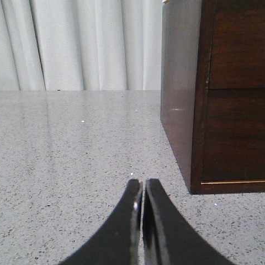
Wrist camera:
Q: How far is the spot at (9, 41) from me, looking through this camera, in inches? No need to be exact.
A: 28 inches.
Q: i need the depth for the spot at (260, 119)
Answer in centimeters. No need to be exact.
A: 26 centimeters.
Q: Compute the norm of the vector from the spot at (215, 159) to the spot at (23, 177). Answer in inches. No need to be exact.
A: 9 inches.
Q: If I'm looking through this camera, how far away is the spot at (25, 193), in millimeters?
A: 307 millimeters.
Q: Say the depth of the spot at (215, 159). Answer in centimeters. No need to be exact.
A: 28 centimeters.
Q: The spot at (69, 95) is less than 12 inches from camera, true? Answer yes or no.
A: No.
